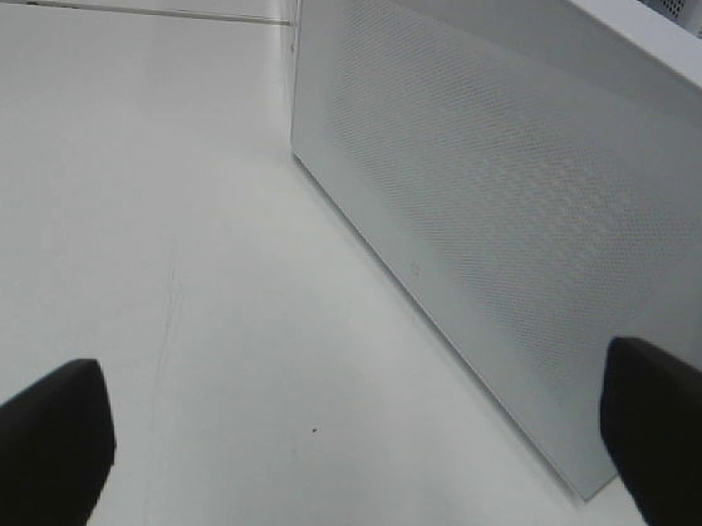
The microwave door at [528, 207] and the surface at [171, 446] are 0.22 meters apart.
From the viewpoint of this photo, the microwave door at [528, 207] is 0.28 meters away.
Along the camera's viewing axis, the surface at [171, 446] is 0.34 meters out.
